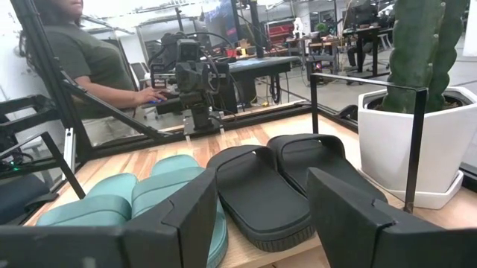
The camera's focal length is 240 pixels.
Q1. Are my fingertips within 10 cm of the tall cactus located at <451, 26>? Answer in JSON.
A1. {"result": false}

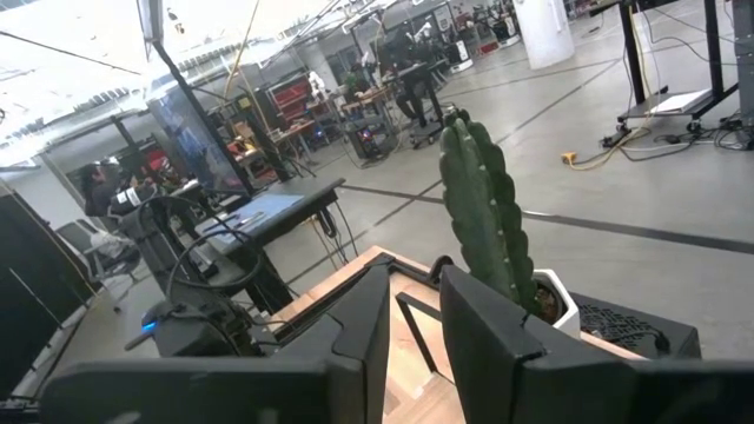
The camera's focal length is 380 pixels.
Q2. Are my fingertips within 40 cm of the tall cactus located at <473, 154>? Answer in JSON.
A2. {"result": true}

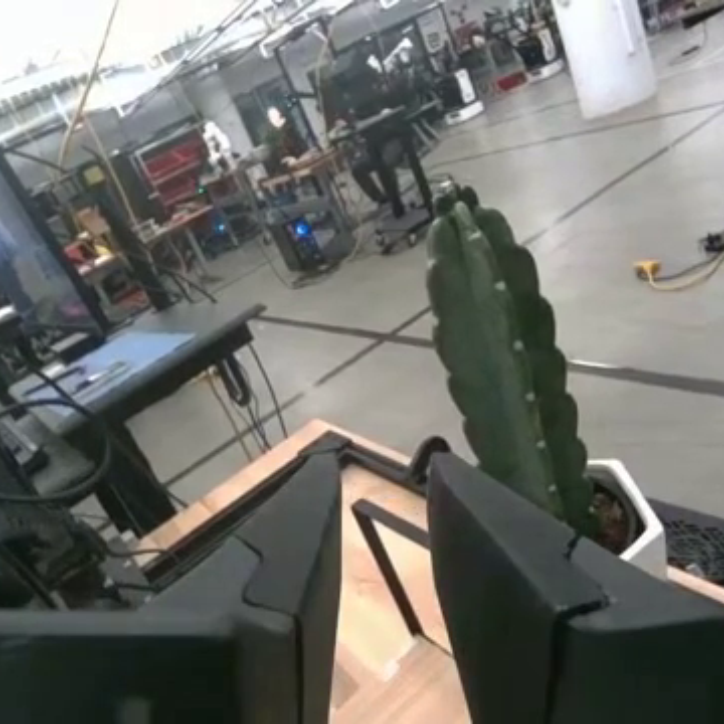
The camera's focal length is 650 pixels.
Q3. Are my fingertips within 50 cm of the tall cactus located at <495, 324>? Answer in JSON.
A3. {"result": true}

